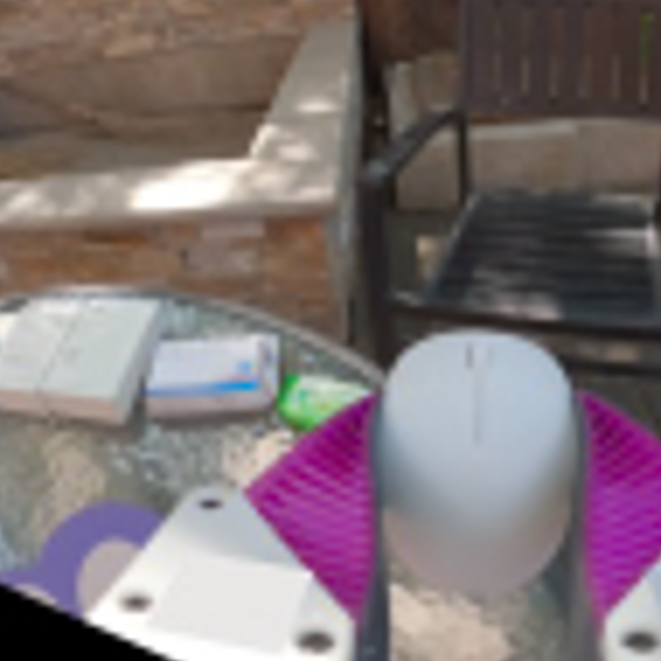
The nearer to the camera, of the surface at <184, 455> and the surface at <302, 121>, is the surface at <184, 455>.
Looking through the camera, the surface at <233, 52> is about two hundred eighty-four centimetres away.
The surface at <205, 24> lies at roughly two hundred seventy-six centimetres from the camera.
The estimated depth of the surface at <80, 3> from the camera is two hundred seventy-one centimetres.
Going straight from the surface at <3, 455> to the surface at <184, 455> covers seventeen centimetres.
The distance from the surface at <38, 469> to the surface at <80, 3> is three hundred ten centimetres.
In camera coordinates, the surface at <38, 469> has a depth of forty-three centimetres.
